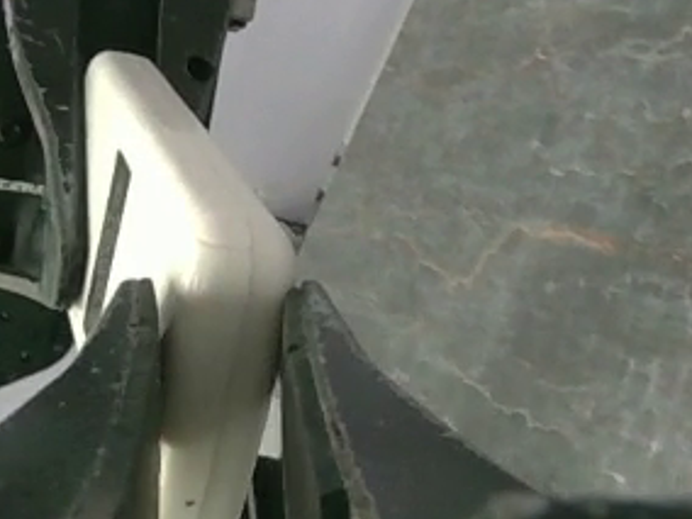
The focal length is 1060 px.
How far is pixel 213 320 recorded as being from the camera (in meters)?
0.140

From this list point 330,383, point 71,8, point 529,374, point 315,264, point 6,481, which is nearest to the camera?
point 6,481

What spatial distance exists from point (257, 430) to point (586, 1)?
16.67 inches

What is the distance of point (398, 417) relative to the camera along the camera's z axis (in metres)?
0.096

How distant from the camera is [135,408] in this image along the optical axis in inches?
3.86

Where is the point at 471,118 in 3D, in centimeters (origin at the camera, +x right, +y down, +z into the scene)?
(6.8, -7.9, 59.1)

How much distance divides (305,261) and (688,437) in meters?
0.369

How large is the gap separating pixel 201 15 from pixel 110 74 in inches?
2.40

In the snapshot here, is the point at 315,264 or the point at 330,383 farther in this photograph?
the point at 315,264

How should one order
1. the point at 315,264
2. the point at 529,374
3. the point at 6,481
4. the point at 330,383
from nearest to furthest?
the point at 6,481, the point at 330,383, the point at 529,374, the point at 315,264

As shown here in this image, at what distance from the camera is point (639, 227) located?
454 mm

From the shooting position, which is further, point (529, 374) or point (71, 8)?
point (529, 374)

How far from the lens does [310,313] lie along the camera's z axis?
127 mm

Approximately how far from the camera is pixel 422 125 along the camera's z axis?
637mm

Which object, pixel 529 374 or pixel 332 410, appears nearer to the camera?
pixel 332 410

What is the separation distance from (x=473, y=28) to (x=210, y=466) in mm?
501

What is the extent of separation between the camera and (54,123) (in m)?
0.232

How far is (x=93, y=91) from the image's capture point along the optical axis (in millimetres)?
231

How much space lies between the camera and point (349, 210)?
2.291 feet

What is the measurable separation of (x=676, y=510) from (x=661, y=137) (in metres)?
0.439

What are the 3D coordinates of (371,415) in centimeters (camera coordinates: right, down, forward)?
(0.2, 1.4, 9.7)

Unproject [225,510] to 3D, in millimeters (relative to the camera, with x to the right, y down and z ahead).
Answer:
(-18, 36, 153)

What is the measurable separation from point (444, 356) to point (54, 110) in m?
0.351
